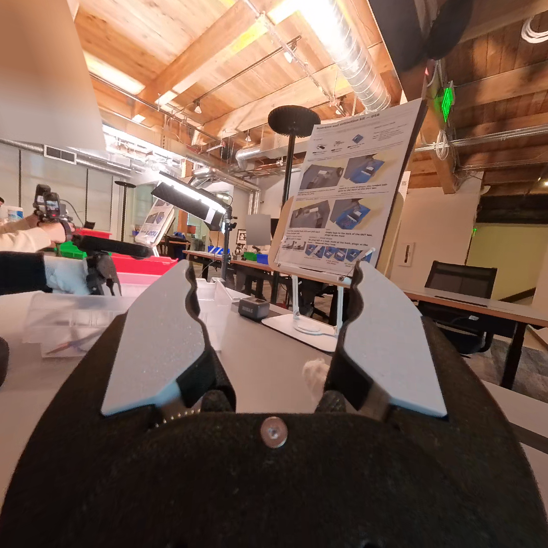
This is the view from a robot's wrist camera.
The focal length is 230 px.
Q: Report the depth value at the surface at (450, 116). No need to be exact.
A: 358 cm
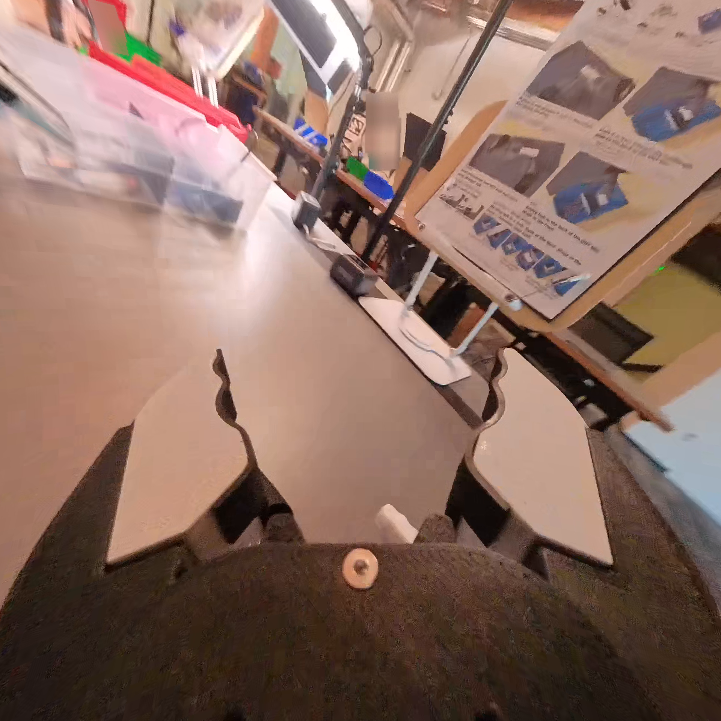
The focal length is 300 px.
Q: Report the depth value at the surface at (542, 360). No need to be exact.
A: 154 cm
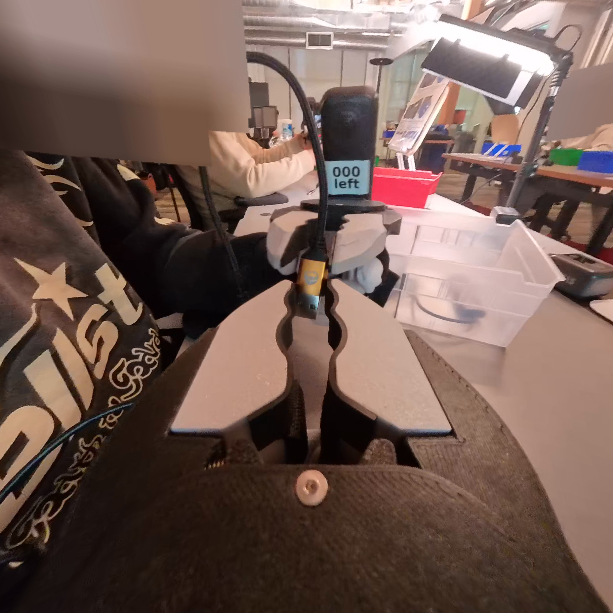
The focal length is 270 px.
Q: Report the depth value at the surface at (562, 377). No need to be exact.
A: 28 cm
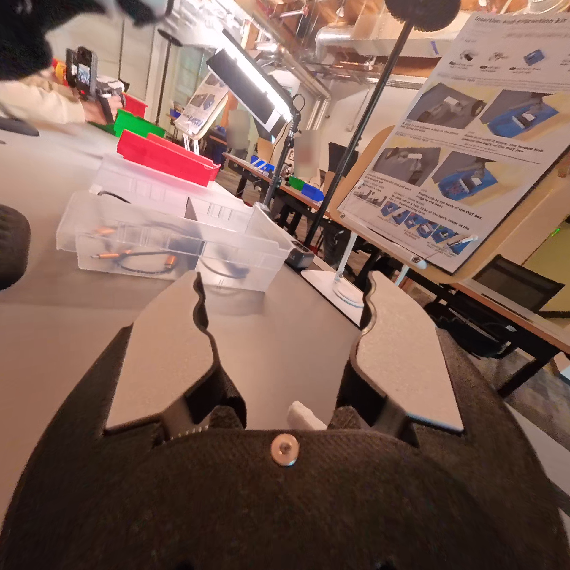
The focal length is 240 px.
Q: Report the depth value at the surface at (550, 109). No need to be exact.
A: 37 cm
